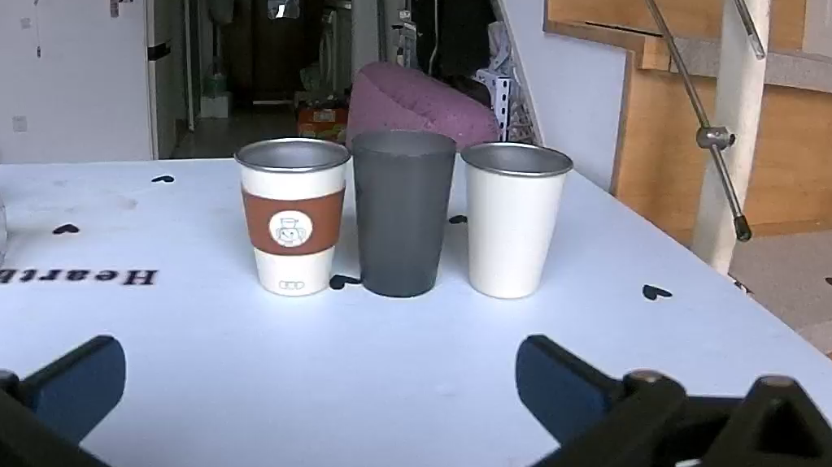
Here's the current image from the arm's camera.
Question: From this vantage point, how far off is the sleeved cup? Round it.
Answer: 16 inches from the camera.

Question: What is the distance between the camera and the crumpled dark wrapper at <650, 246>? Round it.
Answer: I'd need a view that shows the crumpled dark wrapper, and this one doesn't.

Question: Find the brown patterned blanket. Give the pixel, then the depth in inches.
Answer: There isn't a brown patterned blanket in this view.

